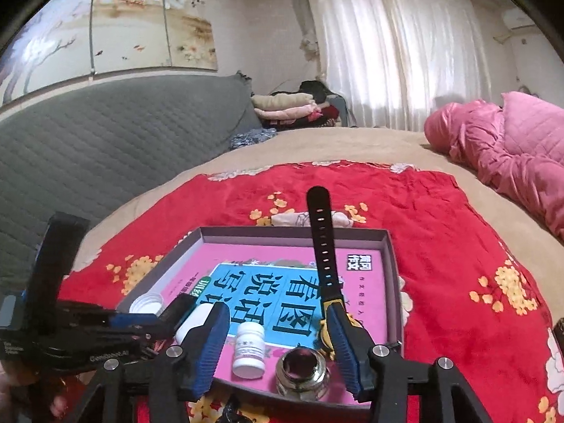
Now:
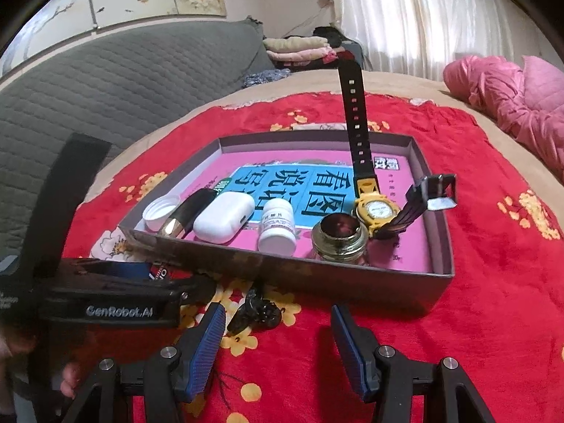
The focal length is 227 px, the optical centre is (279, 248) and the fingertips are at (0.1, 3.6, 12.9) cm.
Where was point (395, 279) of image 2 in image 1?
[350, 412]
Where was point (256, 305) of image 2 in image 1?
[232, 417]
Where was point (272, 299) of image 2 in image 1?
[245, 411]
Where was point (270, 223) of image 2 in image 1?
[242, 351]
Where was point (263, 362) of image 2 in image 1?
out of view
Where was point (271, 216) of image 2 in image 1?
[243, 344]
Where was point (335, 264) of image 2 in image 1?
[295, 400]
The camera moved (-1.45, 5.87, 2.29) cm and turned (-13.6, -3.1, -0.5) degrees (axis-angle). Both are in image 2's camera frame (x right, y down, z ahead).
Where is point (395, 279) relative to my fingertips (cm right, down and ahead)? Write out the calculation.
Same point in image 1: (350, 412)
Lens distortion: too large to triangulate
Estimated depth ≈ 11.1 cm
Right of the camera ≈ 6.3 cm
Down from the camera ≈ 1.7 cm
From the fingertips = (right, down, depth) - fingertips = (6.3, 1.7, 11.1) - (0.1, 3.6, 12.9) = (6.2, -1.9, -1.8) cm
Between the fingers? no
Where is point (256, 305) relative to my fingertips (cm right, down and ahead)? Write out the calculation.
Same point in image 1: (232, 417)
Lens distortion: too large to triangulate
Estimated depth ≈ 14.2 cm
Right of the camera = (x - centre x) × depth / focal length = (256 - 279) × 14.2 / 227 = -1.4 cm
Down from the camera = (y - centre y) × depth / focal length = (305 - 248) × 14.2 / 227 = 3.6 cm
From the fingertips = (right, down, depth) - fingertips = (-1.4, 3.6, 14.2) - (0.1, 3.6, 12.9) = (-1.5, 0.0, 1.3) cm
Between the fingers? maybe
